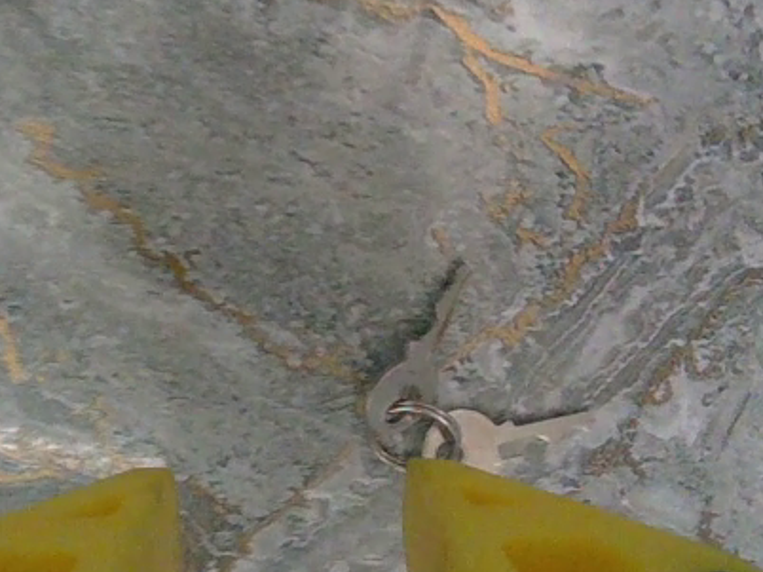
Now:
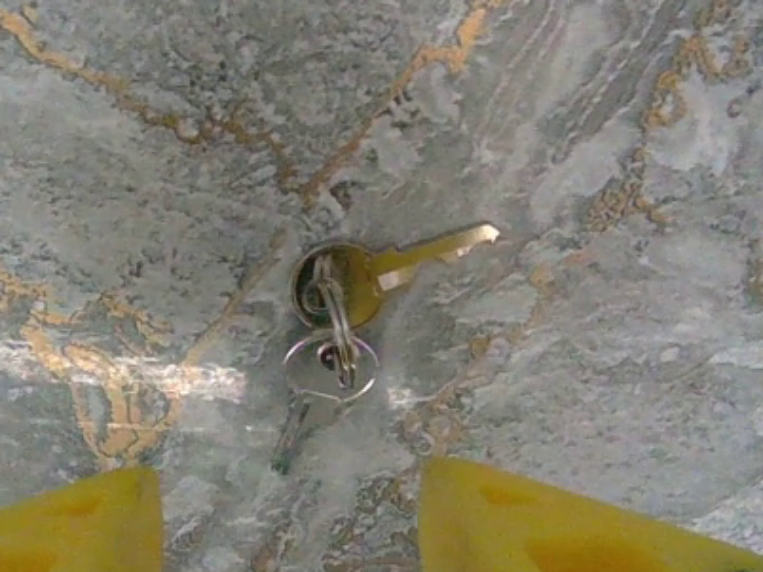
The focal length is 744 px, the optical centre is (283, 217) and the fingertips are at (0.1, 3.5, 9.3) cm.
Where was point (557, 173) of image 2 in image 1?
[570, 429]
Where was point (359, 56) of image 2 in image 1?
[440, 325]
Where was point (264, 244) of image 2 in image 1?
[333, 454]
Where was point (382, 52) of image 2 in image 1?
[457, 325]
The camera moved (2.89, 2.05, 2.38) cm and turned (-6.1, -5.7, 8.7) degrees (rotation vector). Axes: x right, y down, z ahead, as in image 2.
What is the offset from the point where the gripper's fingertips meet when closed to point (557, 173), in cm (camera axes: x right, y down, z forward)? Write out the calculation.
Same point in image 1: (570, 429)
Lens distortion: small
With the camera's turn undone = (570, 429) rotated by (6.1, 5.7, -8.7) degrees = (675, 301)
Parallax in y = 301 − 173 = 128 px
Pixels from centre = 301 − 217 = 84 px
Depth = (focal length × move down − pixels from centre × move ahead) ÷ parallax = (744 × 2.05 − 84 × 2.38) ÷ 128 = (1525.2 − 199.92) ÷ 128 = 1325.28 ÷ 128 = 10.4 cm
Right of the camera = (x − centre x) × depth ÷ focal length = (557 − 283) × 10.4 ÷ 744 = 3.8 cm
Down from the camera = (y − centre y) × depth ÷ focal length = (173 − 217) × 10.4 ÷ 744 = -0.6 cm
Offset = (right, down, depth) − fingertips = (3.8, -0.6, 10.4) − (0.1, 3.5, 9.3) = (3.7, -4.1, 1.1) cm
Would the fingertips close on that exact spot? no
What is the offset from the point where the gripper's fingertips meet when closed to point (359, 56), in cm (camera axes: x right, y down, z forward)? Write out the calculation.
Same point in image 1: (440, 325)
Lens distortion: small
With the camera's turn undone = (440, 325) rotated by (6.1, 5.7, -8.7) degrees = (526, 216)
Parallax in x = 526 − 359 = 167 px
Pixels from centre = 526 − 283 = 243 px
Depth = (focal length × move right − pixels from centre × move ahead) ÷ parallax = (744 × 2.89 − 243 × 2.38) ÷ 167 = (2150.16 − 578.34) ÷ 167 = 1571.82 ÷ 167 = 9.4 cm
Right of the camera = (x − centre x) × depth ÷ focal length = (359 − 283) × 9.4 ÷ 744 = 1.0 cm
Down from the camera = (y − centre y) × depth ÷ focal length = (56 − 217) × 9.4 ÷ 744 = -2.0 cm
Offset = (right, down, depth) − fingertips = (1.0, -2.0, 9.4) − (0.1, 3.5, 9.3) = (0.9, -5.5, 0.1) cm
Would the fingertips close on that exact spot? no
